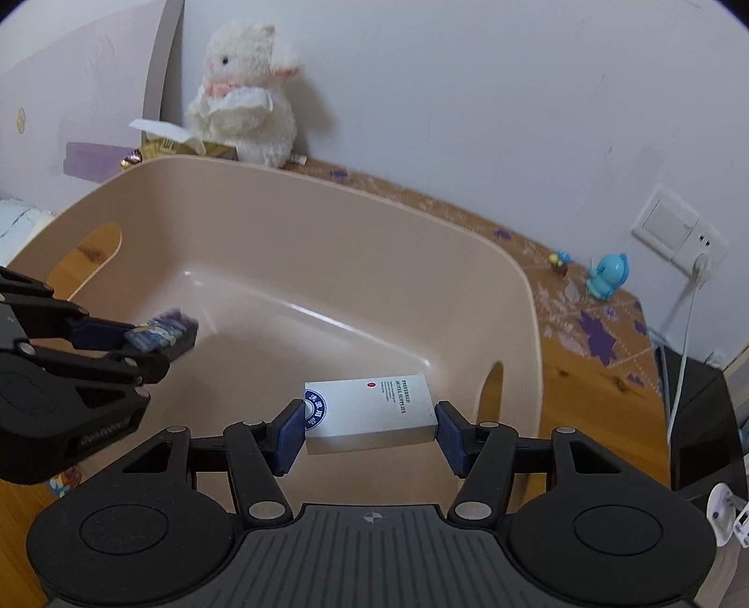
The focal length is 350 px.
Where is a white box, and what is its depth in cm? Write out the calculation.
Position in the image: (370, 412)
Edges: (367, 378), (372, 449)
Size in pixels = √((372 − 367)² + (449 − 378)²) = 71 px
Real size ≈ 2.9 cm
Distance from the camera = focal length × real size ÷ size in pixels = 350 × 2.9 ÷ 71 = 14.3 cm
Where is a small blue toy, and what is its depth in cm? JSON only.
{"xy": [609, 275], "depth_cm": 37.5}
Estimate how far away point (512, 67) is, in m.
0.310
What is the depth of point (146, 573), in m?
0.035
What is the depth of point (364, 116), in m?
0.426
